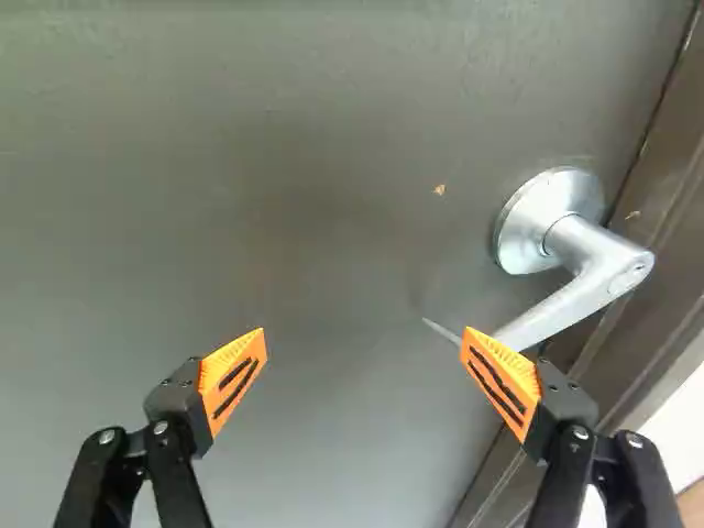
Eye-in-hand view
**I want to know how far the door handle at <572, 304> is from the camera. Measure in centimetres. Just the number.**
14.8

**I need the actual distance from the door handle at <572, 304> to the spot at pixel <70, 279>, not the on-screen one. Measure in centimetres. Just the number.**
30.0

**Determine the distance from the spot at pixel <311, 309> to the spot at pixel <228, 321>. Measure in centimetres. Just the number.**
6.2

